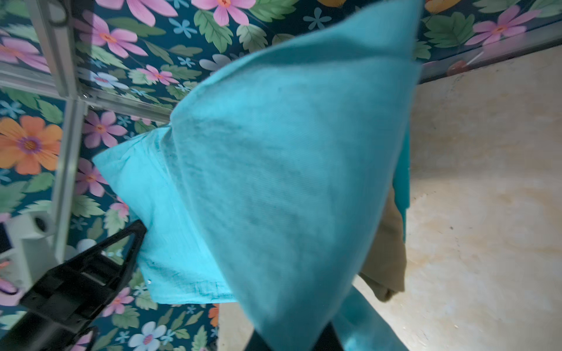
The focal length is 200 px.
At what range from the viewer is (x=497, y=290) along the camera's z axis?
0.227 meters

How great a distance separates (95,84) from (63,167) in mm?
205

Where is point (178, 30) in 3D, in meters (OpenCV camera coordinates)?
(-0.153, -0.192, 0.282)

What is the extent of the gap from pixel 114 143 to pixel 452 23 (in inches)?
29.36

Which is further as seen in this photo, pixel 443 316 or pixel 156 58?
pixel 156 58

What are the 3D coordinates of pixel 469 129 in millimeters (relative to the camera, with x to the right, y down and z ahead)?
(242, -53, 257)

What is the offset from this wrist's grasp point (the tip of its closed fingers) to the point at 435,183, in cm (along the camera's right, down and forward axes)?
(21.0, -3.7, 18.0)

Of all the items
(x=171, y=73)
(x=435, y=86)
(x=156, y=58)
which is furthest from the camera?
(x=171, y=73)

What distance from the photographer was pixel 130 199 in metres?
0.243

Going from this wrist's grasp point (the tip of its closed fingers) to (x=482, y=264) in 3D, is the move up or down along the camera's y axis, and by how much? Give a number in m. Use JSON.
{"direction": "down", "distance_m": 0.053}

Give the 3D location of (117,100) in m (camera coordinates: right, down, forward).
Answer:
(-0.436, -0.177, 0.510)

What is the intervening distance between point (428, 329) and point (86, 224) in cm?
75.7

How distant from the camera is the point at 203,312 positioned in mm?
734

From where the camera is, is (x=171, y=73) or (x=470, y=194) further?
(x=171, y=73)

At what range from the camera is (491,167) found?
0.240 meters

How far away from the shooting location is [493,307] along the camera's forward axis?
22.8 centimetres

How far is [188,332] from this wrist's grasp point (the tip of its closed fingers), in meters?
0.844

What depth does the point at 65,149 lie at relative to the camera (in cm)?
47.5

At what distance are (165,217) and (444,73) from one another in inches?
16.65

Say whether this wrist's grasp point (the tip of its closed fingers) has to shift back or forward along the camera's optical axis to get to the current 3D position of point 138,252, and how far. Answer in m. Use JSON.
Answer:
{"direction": "forward", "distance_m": 0.152}

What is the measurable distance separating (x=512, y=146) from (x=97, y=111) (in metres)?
0.821

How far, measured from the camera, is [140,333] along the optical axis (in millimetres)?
603

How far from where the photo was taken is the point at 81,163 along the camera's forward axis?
0.503 metres

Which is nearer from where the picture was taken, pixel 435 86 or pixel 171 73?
pixel 435 86

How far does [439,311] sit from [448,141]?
0.700ft

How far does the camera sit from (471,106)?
0.849 ft

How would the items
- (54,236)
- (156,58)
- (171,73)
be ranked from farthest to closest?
(54,236) > (171,73) > (156,58)
